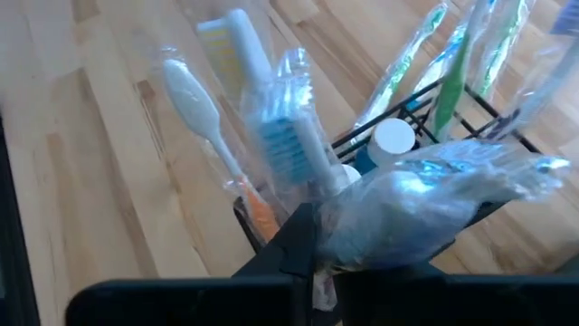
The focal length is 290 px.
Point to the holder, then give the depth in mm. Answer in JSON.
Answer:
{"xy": [470, 104], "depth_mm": 275}

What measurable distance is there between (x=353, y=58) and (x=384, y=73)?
1.42 inches

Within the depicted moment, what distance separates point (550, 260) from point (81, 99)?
45.3 centimetres

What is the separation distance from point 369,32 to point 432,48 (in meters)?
0.068

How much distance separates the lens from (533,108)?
138 mm

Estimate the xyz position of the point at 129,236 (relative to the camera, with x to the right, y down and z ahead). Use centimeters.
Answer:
(-14.1, 6.3, 24.6)

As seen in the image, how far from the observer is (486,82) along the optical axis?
0.275 meters

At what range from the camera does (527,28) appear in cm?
30.6

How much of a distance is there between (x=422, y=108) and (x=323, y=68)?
0.106 metres

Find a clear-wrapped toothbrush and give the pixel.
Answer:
(434,194)

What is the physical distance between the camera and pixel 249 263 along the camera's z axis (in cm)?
6.2

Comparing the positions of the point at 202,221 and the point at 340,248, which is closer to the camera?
the point at 340,248

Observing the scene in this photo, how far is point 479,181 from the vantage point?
0.061m

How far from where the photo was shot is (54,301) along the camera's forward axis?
9.04 inches

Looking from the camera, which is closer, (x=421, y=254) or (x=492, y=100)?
(x=421, y=254)

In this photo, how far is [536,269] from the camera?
8.58 inches

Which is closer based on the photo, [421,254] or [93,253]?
[421,254]

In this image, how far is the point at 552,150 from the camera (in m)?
0.253

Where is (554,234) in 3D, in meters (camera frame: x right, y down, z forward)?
(0.203, 0.057, 0.226)
